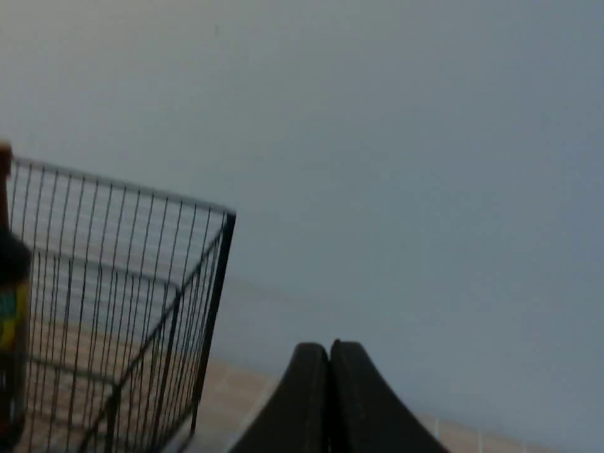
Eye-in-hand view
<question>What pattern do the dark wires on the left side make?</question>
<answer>An open grid of mostly vertical bars</answer>
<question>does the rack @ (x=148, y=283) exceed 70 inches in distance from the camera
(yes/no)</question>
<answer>No</answer>
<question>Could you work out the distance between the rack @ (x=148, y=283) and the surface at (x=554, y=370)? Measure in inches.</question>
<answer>~18.5 inches</answer>
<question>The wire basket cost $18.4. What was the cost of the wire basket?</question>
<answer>$18.4</answer>
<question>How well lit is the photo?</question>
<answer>It is dim, with the objects in the foreground looking very dark.</answer>
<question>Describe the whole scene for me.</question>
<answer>A black wire basket or rack stands on the left, with a dark bottle-like object partly in view at the left edge. Behind it is a plain blue-grey wall, and a brownish surface shows low down. Two dark gripper tips poke up at the bottom of the view.</answer>
